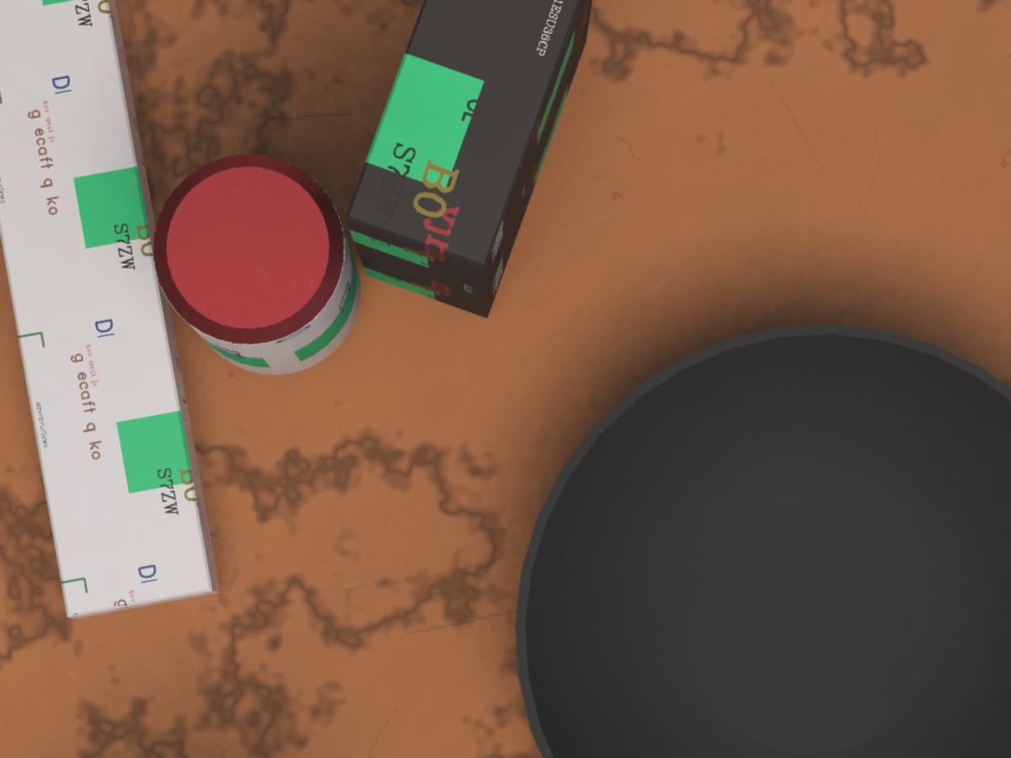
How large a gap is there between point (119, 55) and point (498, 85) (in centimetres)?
18.5

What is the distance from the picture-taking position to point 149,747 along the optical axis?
1193 mm

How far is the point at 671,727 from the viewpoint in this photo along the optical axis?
1185mm

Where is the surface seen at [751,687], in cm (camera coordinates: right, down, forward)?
(7.6, 9.5, 119.0)

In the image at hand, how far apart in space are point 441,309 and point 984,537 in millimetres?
182

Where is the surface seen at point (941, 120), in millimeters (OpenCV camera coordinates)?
(136, -81, 1206)

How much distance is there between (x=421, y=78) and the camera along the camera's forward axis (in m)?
1.038

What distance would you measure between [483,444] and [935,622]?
15.0cm

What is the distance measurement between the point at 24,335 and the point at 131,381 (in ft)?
0.115

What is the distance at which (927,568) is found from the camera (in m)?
1.192

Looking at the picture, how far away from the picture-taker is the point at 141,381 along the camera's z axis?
116.6 centimetres

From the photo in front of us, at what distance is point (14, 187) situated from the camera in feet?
3.837

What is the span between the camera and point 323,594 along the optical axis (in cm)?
119.6

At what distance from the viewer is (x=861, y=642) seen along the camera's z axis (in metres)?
1.191

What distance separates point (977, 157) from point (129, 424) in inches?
10.87

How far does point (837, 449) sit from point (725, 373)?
0.173ft

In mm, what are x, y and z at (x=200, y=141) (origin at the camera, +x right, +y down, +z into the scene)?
(-95, -74, 1205)

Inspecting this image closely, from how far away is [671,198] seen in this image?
120.5 cm
